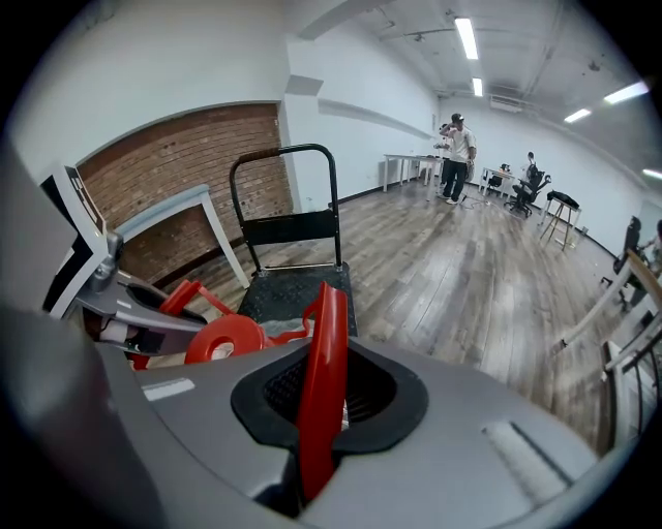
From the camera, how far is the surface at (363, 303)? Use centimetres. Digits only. 90.0
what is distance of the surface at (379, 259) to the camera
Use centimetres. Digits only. 121.2
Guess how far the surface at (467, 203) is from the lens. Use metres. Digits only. 2.366
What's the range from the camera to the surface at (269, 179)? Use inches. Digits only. 60.0
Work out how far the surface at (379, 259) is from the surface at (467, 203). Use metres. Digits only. 2.766
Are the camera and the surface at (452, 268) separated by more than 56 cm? Yes
